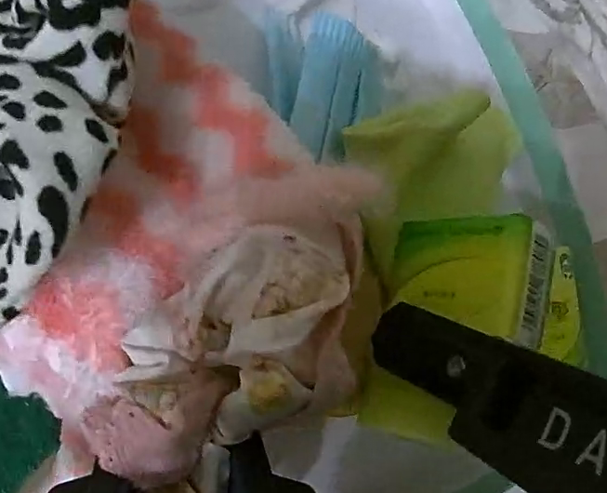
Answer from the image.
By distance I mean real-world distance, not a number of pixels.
Q: What's the as-the-crow-flies distance from pixel <427, 72> to pixel <412, 451>? Roughly is fine.
A: 16cm or so.
Q: What's the range from the camera to pixel <205, 189>? Roughly is fine.
A: I'd say 11cm.
Q: If I'm looking through this camera, how far away is pixel <420, 193>? Roughly is fine.
A: 18cm from the camera.
Q: Need depth of pixel <56, 421> from the camera. Roughly is fine.
A: The depth is 11cm.
Q: Between pixel <412, 451> and pixel <403, 416>, which is at greater depth?
A: Pixel <412, 451> is further away.
Q: Pick the farther one: pixel <491, 314> or pixel <427, 72>.
A: It's pixel <427, 72>.
